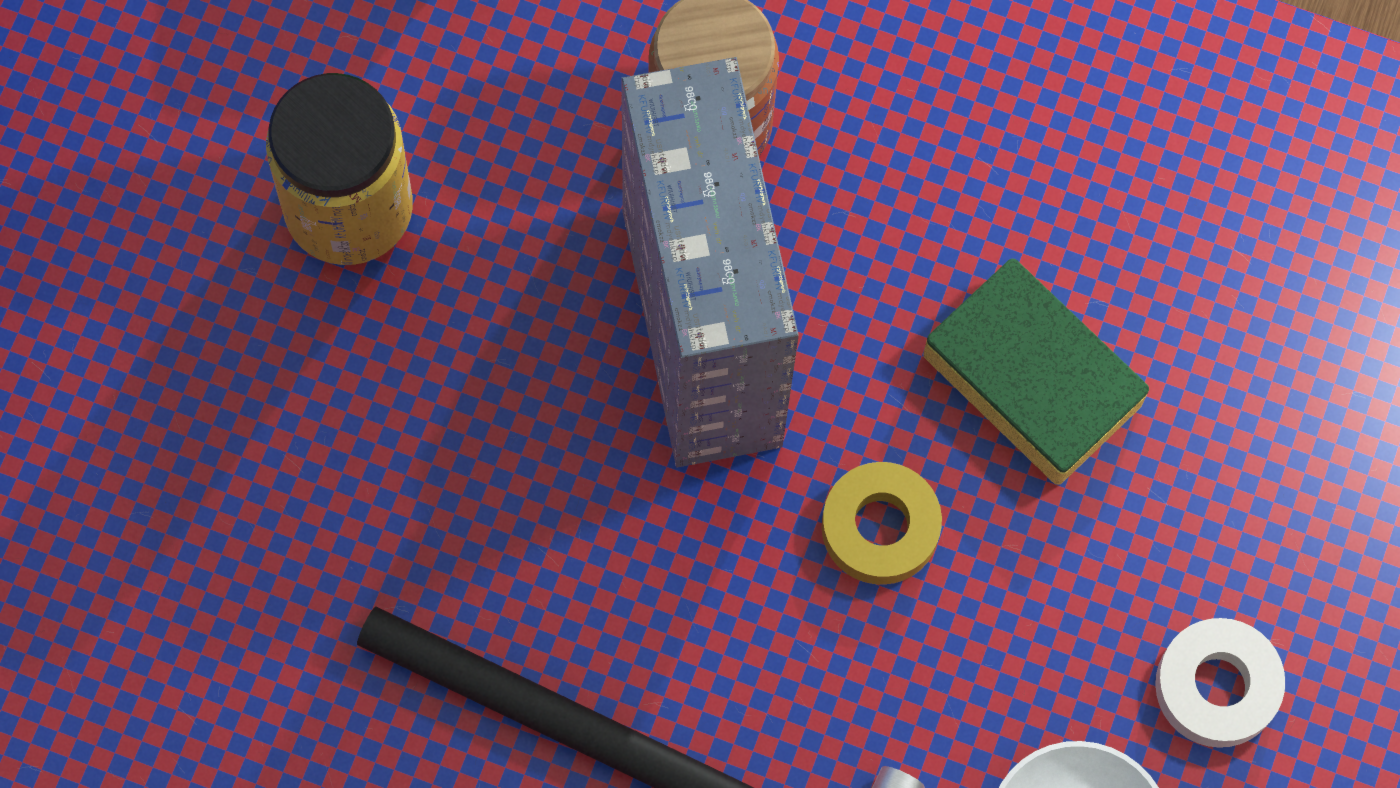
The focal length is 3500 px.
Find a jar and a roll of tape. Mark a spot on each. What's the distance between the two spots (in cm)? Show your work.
Jar: at (339, 169), depth ≈ 197.3 cm
Roll of tape: at (897, 493), depth ≈ 203.5 cm
Gap across the image ≈ 36.7 cm
Depth gap = 203.5 - 197.3 = 6.2 cm
Distance = √(gap across the image² + depth gap²) = √(36.7² + 6.2²) = 37.2 cm
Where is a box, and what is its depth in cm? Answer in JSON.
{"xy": [707, 261], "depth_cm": 186.8}
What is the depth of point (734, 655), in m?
2.024
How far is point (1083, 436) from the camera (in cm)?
203.2
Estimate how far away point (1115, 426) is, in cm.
204.6
